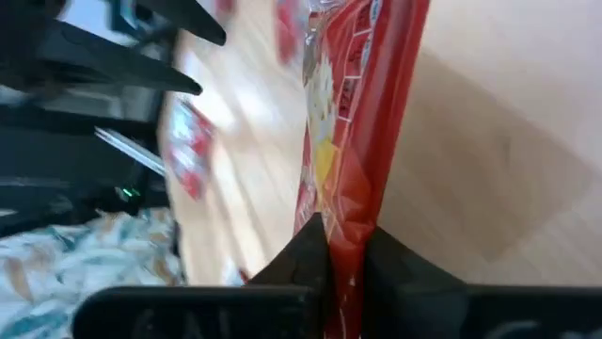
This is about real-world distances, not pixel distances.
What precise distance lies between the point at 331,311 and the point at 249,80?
0.877ft

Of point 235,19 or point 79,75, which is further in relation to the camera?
point 235,19

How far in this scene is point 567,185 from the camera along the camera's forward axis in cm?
10.1

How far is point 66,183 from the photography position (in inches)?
26.69

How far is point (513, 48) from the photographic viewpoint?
0.382ft

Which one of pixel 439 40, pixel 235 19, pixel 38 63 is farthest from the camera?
pixel 235 19

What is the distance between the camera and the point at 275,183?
25.5 centimetres

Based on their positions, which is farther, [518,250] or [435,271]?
[518,250]

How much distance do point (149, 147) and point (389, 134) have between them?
2.193 feet

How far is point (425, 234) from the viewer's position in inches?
5.61

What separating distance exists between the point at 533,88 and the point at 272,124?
19.0 cm

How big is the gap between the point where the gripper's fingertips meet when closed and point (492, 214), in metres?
0.065

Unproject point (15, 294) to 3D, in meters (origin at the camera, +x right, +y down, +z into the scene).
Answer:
(-1.640, 0.701, 1.729)

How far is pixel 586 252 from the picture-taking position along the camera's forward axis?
9.6cm

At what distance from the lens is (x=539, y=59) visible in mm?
109

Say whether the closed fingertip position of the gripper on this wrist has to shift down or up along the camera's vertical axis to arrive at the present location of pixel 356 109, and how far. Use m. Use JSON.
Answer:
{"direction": "up", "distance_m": 0.034}

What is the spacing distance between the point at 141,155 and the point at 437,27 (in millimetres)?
591

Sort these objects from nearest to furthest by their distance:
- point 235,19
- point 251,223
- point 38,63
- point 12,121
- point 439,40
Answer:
point 38,63, point 439,40, point 251,223, point 235,19, point 12,121

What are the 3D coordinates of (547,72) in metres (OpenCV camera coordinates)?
(0.087, -0.035, 0.107)

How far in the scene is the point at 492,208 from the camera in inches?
4.70

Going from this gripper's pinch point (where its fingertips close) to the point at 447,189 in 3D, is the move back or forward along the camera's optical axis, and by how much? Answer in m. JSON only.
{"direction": "forward", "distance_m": 0.026}

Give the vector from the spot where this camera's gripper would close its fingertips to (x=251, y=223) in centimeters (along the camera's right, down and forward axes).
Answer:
(-5.8, 3.0, 17.8)

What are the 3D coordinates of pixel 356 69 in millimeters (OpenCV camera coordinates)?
(14, -26, 77)

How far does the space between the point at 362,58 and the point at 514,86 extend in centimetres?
7.9

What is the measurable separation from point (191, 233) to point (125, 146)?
0.919 ft

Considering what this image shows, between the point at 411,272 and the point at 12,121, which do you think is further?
the point at 12,121

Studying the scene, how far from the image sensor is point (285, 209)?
0.788 feet
